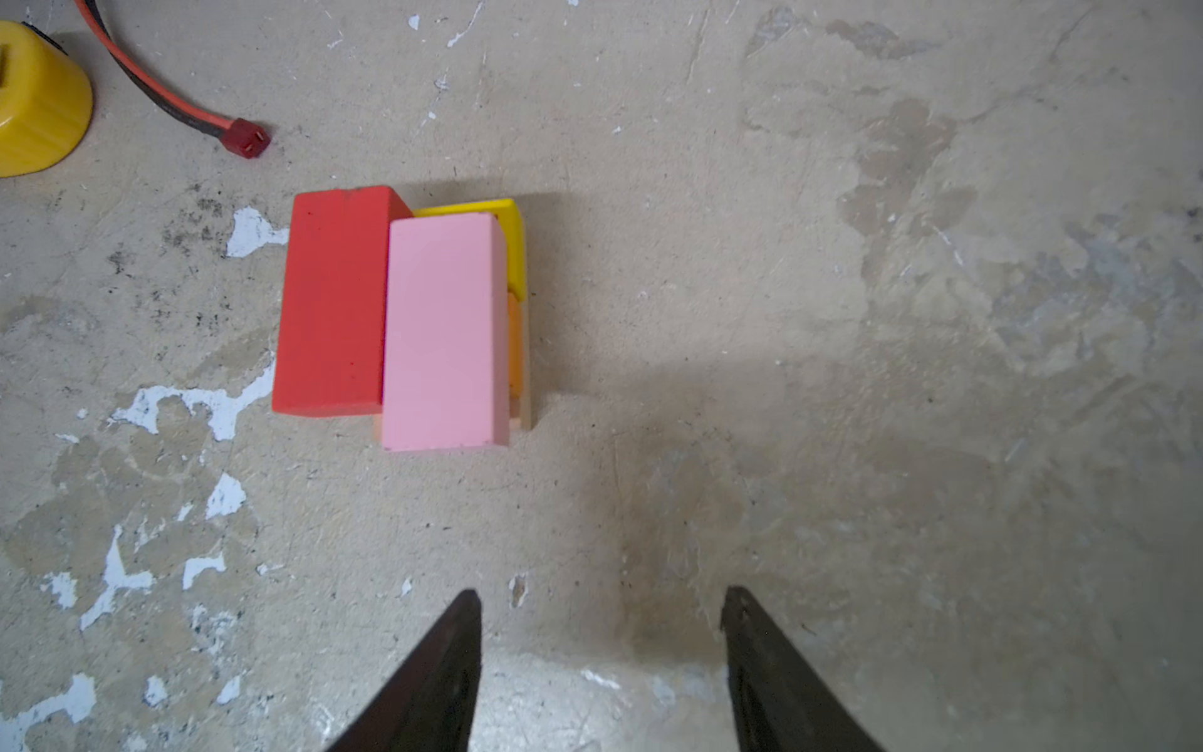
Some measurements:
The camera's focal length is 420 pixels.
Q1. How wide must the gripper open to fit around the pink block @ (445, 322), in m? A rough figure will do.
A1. 0.03 m

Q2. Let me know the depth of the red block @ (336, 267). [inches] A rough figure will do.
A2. 5 in, roughly.

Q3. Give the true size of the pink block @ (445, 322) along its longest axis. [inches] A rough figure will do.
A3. Estimated 2 in.

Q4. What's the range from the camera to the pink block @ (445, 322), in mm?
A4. 110 mm or so.

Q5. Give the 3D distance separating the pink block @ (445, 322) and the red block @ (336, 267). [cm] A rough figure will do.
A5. Around 4 cm.

